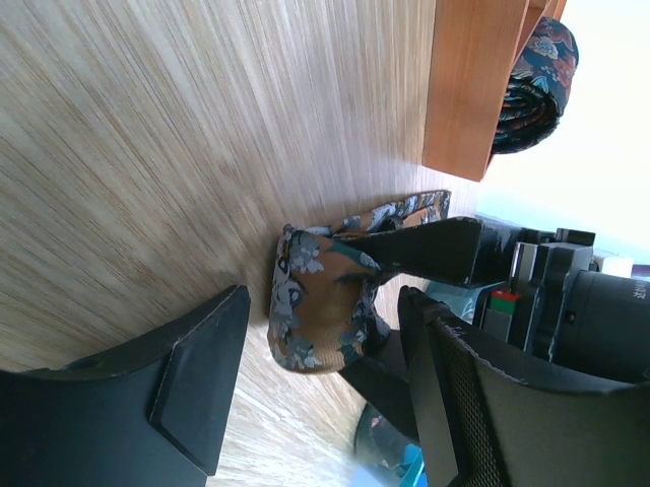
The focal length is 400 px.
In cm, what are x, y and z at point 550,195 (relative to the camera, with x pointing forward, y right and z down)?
(69.8, 39.7, -8.5)

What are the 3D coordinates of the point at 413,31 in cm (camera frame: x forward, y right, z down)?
(21.0, 4.6, -11.2)

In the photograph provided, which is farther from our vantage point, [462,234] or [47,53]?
[462,234]

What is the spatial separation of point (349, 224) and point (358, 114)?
0.059 metres

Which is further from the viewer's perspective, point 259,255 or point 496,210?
point 496,210

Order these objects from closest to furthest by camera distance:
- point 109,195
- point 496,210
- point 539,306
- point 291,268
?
point 109,195 < point 539,306 < point 291,268 < point 496,210

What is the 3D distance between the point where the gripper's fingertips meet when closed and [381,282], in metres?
0.025

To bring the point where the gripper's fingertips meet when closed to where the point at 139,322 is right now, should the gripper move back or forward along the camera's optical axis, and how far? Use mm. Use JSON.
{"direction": "back", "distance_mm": 37}

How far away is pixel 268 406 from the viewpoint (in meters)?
0.218

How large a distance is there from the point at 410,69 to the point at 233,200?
149mm

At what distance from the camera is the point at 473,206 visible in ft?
2.433

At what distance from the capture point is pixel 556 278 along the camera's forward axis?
0.121 metres

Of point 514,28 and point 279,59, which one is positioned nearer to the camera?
point 279,59

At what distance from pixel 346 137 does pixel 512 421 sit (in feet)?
0.488

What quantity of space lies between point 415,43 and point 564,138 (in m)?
0.497

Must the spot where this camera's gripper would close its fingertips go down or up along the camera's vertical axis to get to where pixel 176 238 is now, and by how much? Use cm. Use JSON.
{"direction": "up", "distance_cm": 1.9}

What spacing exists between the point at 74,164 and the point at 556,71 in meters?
0.271

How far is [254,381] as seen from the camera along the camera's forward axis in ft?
0.627

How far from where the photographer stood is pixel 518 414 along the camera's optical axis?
2.27 inches

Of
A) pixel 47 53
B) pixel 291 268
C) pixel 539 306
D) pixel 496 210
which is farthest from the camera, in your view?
pixel 496 210

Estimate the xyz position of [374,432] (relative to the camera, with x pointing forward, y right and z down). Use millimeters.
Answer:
(465, 56, 223)

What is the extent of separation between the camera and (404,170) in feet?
0.930

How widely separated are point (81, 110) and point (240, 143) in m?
0.050

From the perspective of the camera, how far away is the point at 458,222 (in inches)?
5.10

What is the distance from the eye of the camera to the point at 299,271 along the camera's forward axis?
143 millimetres

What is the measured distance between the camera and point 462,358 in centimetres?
8.1

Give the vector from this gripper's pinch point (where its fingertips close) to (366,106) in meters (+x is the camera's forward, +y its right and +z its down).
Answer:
(0.042, 0.022, -0.084)
